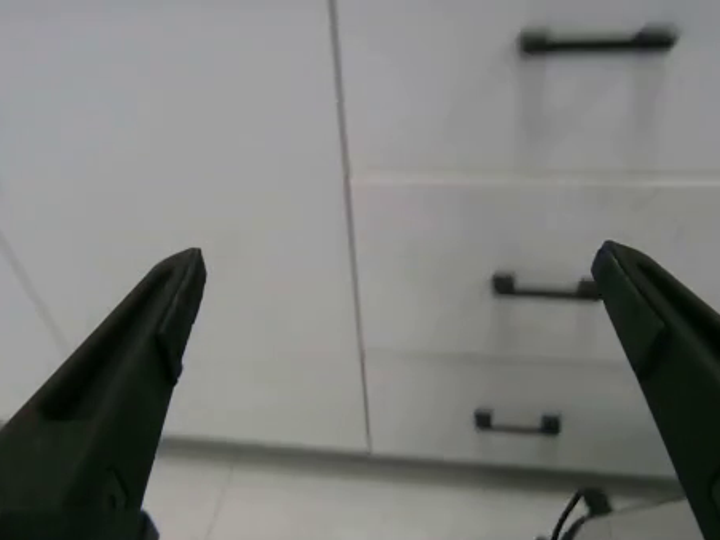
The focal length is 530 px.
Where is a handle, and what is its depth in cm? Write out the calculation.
Pixel: (656, 37)
Opposite edges: (517, 42), (675, 40)
Apparent size = sqrt((675 - 517)^2 + (42 - 40)^2) = 158 px
True size: about 10.4 cm
Distance = focal length * true size / apparent size = 530 * 10.4 / 158 = 34.9 cm
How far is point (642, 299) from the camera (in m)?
0.108
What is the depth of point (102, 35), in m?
0.404
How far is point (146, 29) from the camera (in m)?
0.397
